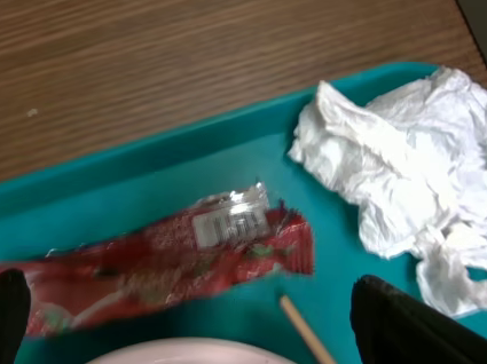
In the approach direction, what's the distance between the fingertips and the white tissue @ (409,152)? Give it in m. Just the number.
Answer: 0.065
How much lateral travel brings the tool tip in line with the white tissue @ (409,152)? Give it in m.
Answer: right: 0.089
